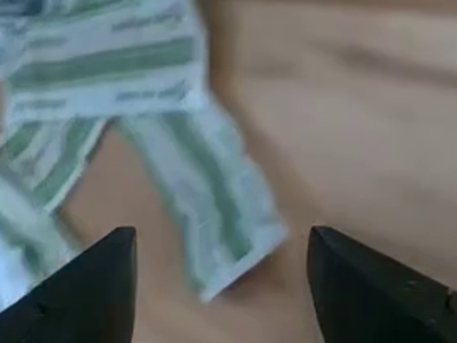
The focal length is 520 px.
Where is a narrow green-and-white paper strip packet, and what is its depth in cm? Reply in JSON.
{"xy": [191, 146], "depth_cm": 13.4}
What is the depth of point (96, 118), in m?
0.160
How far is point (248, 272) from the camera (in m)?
0.126
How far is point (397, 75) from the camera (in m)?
0.103
